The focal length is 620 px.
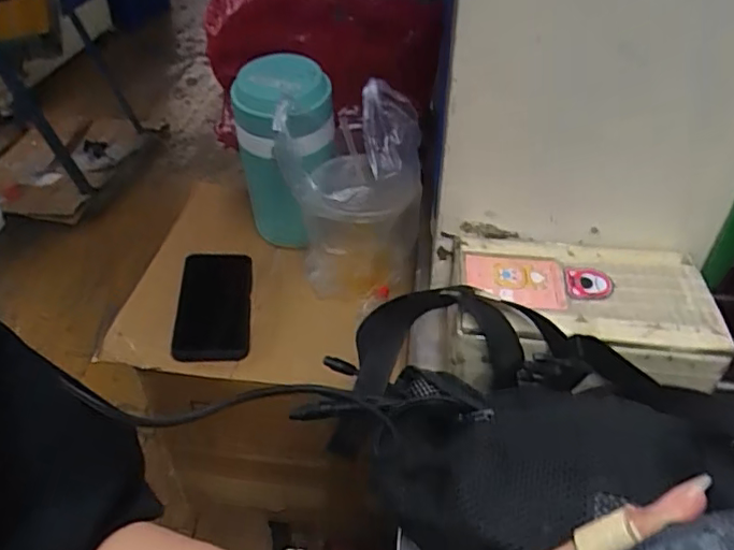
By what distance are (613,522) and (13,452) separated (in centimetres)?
22.0

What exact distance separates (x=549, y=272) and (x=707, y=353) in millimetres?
123

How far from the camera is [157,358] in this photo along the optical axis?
0.639 m

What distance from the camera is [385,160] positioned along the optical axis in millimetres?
607

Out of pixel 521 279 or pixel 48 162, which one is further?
pixel 48 162

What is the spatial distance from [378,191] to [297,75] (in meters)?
0.164

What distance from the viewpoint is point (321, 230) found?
66.1 centimetres

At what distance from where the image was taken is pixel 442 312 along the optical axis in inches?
24.50

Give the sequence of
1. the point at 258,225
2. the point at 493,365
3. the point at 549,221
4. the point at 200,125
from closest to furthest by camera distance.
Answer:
the point at 493,365 < the point at 549,221 < the point at 258,225 < the point at 200,125

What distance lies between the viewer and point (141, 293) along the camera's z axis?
0.711 metres

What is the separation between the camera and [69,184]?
6.576 feet

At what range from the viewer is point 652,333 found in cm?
44.7

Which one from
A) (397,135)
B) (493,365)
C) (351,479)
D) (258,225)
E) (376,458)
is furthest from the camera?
(258,225)

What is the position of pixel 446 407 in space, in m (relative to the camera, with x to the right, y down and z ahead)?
(0.054, 0.090, 0.423)

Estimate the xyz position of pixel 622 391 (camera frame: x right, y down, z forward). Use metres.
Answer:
(0.184, 0.084, 0.450)

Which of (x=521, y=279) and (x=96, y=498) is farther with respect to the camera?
(x=521, y=279)

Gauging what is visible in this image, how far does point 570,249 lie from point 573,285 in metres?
0.048

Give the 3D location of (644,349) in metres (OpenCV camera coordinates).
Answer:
(0.196, 0.053, 0.442)

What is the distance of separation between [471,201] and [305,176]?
0.172 meters

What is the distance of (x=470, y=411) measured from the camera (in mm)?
410

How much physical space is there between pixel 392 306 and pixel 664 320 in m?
0.199

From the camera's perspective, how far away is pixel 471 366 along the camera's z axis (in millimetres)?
471

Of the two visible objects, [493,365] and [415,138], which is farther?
[415,138]
